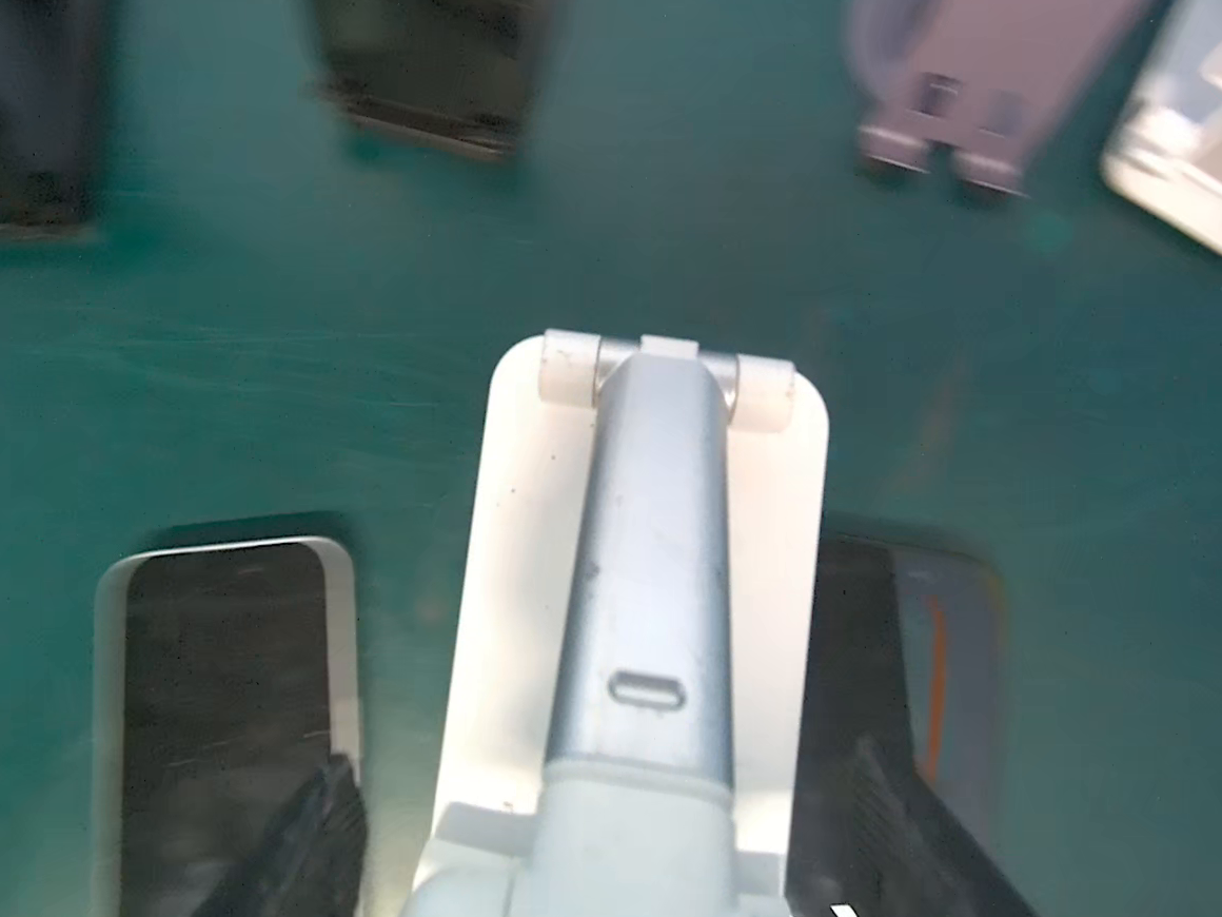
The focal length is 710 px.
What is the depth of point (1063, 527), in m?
0.249
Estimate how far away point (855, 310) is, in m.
0.259
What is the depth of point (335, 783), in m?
0.089
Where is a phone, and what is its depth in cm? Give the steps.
Pixel: (229, 625)
Edges: (99, 758), (360, 754)
Apparent span = √((360 - 99)² + (758 - 754)²) = 261 px
Actual span ≈ 8.1 cm
Depth = focal length × actual span / apparent span = 710 × 8.1 / 261 = 22.0 cm
